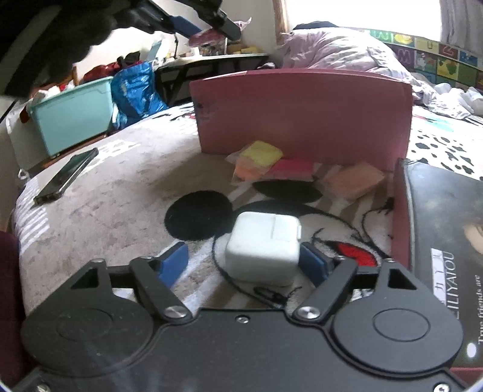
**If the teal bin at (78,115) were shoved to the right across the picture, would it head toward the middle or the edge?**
the middle

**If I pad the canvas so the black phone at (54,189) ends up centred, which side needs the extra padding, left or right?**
left

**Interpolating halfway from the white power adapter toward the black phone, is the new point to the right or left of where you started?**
left

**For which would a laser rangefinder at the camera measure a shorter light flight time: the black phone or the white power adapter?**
the white power adapter

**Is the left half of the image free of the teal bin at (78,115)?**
no

